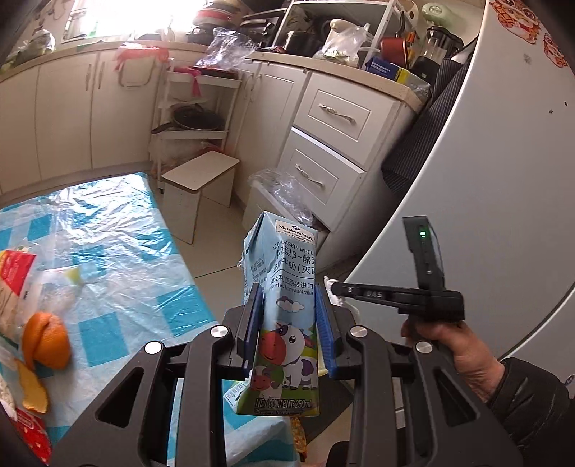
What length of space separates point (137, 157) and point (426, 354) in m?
1.382

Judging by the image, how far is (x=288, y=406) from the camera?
0.074 metres

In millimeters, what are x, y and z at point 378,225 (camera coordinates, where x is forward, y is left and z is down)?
(846, -378, -35)

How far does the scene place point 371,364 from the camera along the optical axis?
0.057m

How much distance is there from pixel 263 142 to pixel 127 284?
0.780m

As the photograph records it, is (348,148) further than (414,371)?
Yes

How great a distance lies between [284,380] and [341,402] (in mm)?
668

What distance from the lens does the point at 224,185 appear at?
1.044 meters

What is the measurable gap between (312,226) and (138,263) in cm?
54.4

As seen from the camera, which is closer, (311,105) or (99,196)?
(99,196)

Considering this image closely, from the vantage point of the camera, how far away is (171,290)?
236 mm

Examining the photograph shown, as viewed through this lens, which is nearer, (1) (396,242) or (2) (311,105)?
(1) (396,242)

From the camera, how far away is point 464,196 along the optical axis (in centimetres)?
27.2

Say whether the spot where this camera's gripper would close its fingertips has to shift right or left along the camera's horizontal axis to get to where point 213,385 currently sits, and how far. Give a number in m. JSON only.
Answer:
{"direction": "left", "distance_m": 0.020}

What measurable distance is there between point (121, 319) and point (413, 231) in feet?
1.089

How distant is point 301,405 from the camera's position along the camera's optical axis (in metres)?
0.075

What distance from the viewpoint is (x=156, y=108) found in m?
0.873

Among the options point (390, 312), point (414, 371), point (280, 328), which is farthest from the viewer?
point (390, 312)

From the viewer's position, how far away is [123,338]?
6.58 inches

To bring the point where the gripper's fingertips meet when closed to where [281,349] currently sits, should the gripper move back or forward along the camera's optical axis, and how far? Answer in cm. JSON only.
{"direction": "back", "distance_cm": 4.3}

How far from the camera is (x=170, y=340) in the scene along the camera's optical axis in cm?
19.0

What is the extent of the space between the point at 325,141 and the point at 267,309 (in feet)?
2.086

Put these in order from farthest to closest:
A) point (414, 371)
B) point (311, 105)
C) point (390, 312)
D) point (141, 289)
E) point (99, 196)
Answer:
point (311, 105) → point (390, 312) → point (99, 196) → point (141, 289) → point (414, 371)

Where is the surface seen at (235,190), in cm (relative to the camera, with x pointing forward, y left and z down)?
(109.4, 25.7, -22.1)

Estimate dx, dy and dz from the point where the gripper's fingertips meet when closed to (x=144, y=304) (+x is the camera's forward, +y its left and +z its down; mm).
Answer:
(78, 163, 47)

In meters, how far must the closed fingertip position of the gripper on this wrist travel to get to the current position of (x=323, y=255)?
0.669

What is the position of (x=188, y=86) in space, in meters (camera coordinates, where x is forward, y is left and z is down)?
(0.868, 0.494, -0.749)
